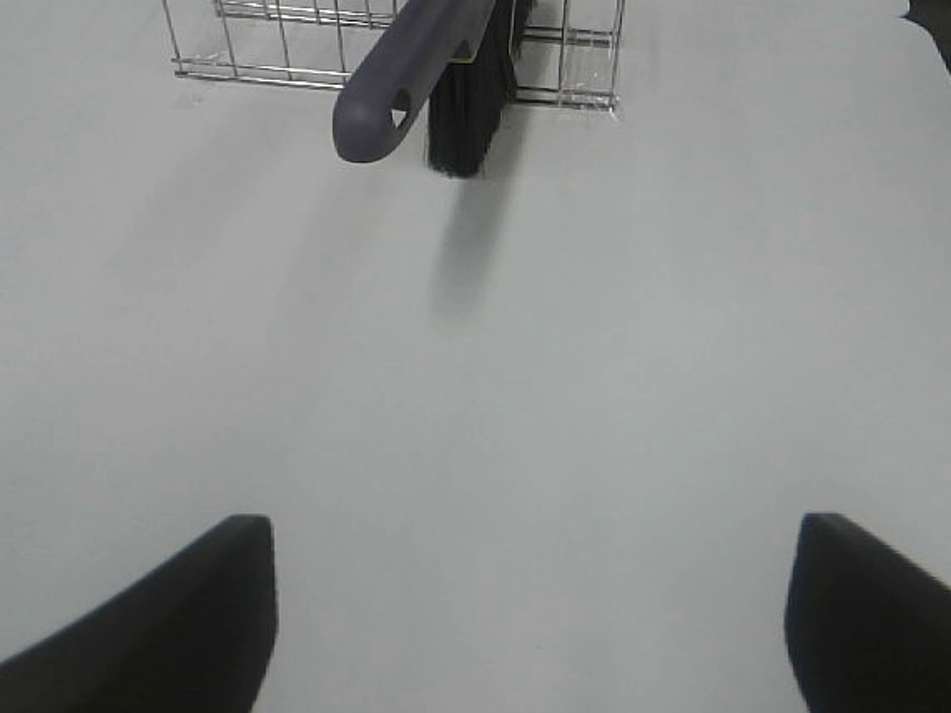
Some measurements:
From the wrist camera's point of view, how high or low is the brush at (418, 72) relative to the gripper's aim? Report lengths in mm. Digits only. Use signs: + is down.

-57

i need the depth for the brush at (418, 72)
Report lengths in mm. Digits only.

407

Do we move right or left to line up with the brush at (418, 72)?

left

